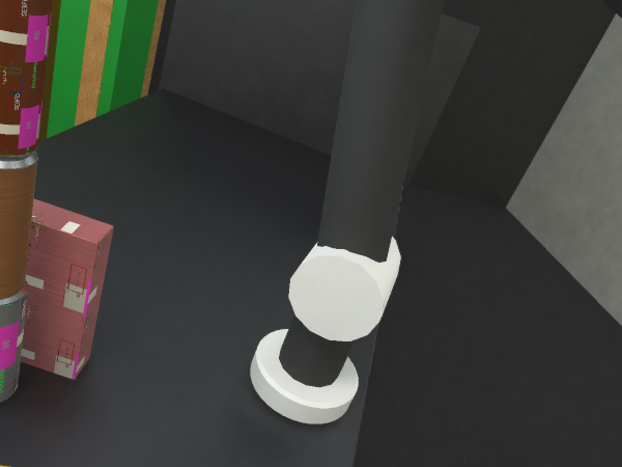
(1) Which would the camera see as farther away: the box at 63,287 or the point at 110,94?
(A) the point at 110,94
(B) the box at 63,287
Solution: A
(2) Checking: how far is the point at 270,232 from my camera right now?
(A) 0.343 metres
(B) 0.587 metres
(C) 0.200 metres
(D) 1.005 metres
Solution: D
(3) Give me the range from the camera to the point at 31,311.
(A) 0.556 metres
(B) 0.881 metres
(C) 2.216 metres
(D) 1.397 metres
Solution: A
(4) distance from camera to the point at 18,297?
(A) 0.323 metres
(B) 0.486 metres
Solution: B
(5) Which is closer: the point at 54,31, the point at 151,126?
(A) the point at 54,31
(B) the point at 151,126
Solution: B
